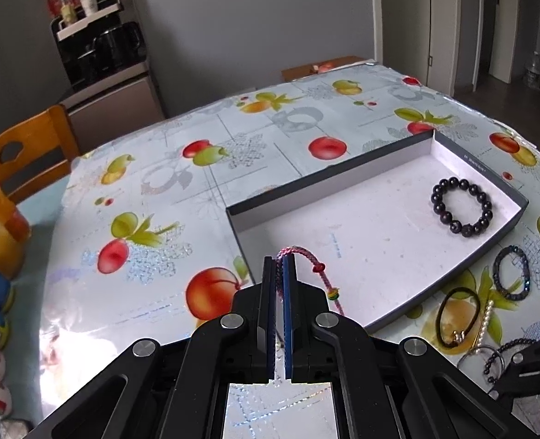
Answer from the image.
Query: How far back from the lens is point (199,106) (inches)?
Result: Close to 53.0in.
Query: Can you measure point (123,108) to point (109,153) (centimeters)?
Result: ~50.7cm
